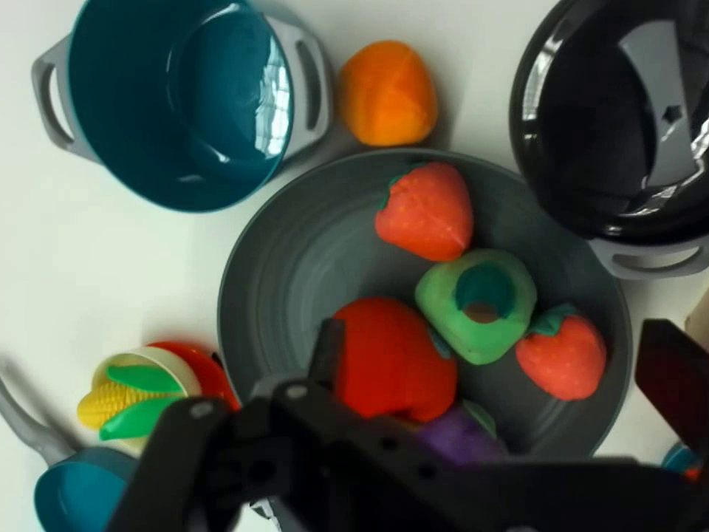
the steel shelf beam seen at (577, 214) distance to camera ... not in view
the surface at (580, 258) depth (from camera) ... 301 millimetres
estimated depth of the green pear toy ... 251 millimetres
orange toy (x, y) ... (389, 93)
